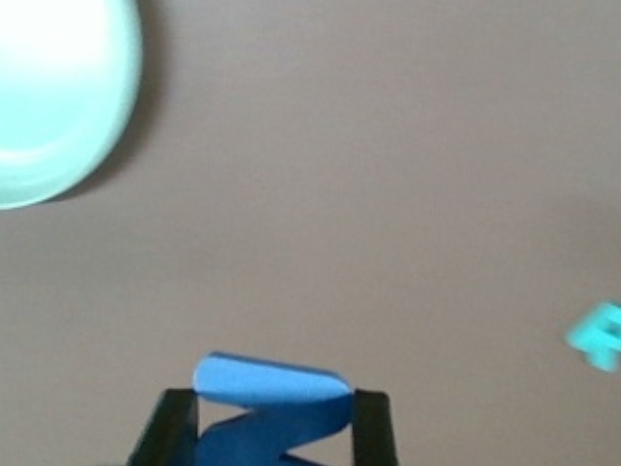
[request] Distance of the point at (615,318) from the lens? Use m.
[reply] 0.437 meters
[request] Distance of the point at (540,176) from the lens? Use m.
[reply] 0.431 meters
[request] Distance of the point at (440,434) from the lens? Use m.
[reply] 0.486 meters
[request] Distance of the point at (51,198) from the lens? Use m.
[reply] 0.500 meters
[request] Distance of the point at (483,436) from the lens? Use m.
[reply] 0.480 meters
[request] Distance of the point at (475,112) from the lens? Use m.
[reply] 0.429 meters
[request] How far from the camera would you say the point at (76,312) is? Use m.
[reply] 0.519 meters
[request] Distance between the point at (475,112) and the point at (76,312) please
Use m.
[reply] 0.284 meters
